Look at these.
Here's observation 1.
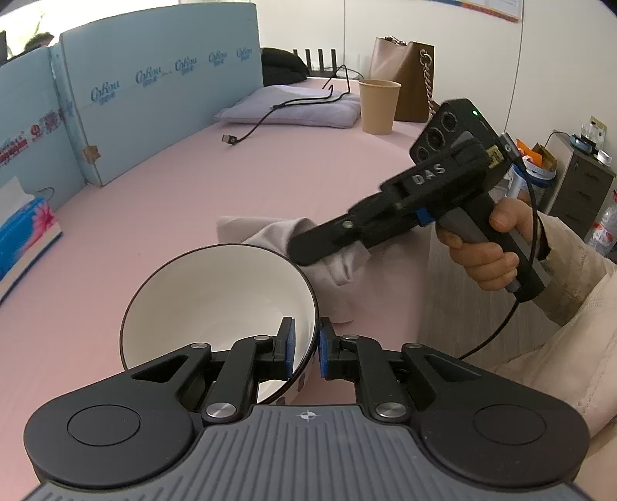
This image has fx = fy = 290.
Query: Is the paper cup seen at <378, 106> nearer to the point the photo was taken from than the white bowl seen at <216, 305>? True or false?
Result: False
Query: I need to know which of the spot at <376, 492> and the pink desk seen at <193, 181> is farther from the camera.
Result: That would be the pink desk seen at <193, 181>.
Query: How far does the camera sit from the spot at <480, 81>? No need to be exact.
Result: It's 1392 mm away.
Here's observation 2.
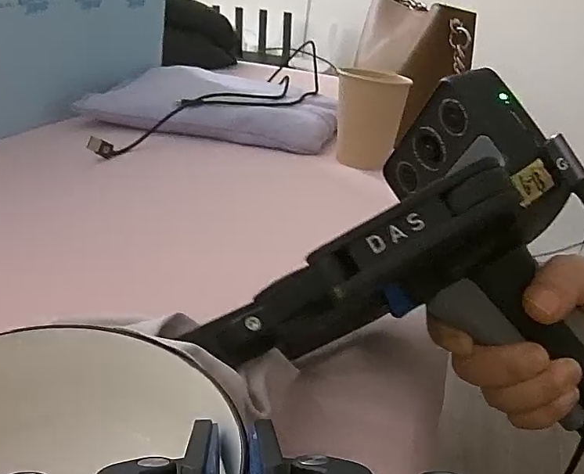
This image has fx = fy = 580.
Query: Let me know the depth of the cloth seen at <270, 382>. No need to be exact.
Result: Approximately 208 mm.
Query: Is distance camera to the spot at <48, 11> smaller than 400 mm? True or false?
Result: False
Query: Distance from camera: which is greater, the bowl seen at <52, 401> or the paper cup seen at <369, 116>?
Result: It's the paper cup.
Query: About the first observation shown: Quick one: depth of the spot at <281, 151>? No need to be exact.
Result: Close to 417 mm.
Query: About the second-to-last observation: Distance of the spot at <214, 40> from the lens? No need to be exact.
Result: Approximately 447 mm.
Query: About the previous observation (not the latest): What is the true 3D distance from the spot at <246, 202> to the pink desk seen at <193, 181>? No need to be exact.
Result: Just about 109 mm.
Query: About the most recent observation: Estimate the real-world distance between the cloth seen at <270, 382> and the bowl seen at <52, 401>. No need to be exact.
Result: They're about 81 mm apart.
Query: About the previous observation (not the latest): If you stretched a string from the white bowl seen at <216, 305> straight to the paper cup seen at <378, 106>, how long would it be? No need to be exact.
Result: ~429 mm
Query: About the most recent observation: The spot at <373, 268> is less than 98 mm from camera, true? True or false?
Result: False
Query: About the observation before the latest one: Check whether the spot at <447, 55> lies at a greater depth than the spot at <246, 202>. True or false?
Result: True
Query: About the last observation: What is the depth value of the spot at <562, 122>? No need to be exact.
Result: 1954 mm from the camera.
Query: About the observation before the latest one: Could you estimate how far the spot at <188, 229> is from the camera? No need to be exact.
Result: Roughly 284 mm.
